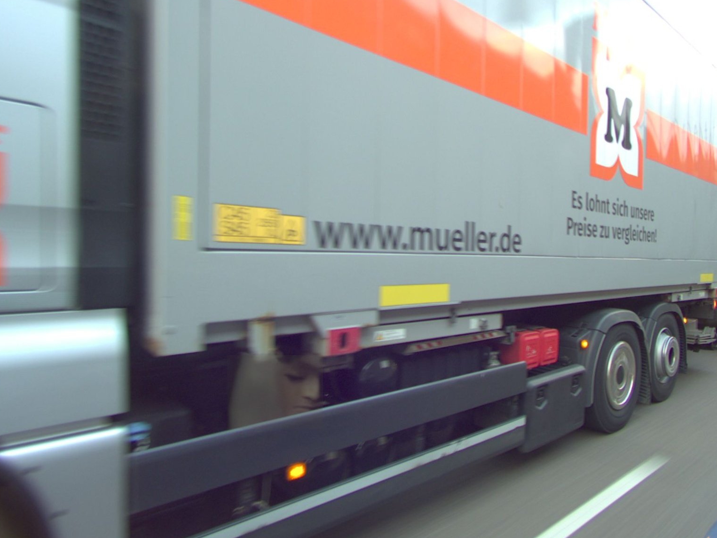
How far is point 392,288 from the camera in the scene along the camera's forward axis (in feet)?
7.69

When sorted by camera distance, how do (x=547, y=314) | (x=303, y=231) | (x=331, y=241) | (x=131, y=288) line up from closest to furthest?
(x=131, y=288) < (x=303, y=231) < (x=331, y=241) < (x=547, y=314)

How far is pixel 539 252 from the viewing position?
3.14 m

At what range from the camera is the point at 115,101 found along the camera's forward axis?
167 cm

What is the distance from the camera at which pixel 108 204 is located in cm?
165

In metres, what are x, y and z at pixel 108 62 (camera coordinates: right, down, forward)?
(-0.86, -0.69, 1.65)

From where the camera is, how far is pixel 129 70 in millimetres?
1665

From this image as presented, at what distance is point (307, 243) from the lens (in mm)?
1989

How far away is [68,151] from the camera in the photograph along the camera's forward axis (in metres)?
1.55

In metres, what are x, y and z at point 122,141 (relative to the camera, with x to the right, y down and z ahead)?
(-0.82, -0.42, 1.65)

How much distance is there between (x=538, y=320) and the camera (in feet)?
14.0

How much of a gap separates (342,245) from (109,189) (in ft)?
3.04

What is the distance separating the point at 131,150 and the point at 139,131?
3.3 inches

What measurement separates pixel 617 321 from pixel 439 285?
7.82 feet

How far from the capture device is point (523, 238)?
3038 mm

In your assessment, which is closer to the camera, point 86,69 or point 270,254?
point 86,69

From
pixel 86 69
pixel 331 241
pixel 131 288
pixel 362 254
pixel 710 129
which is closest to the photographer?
pixel 86 69

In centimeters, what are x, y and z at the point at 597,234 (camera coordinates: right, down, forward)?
(192, -26, 366)

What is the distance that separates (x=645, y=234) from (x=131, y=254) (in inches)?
170

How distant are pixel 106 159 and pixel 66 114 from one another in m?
0.17

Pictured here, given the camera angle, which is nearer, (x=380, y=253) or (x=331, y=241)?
(x=331, y=241)

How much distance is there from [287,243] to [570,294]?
8.32 ft

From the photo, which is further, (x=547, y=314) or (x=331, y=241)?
(x=547, y=314)
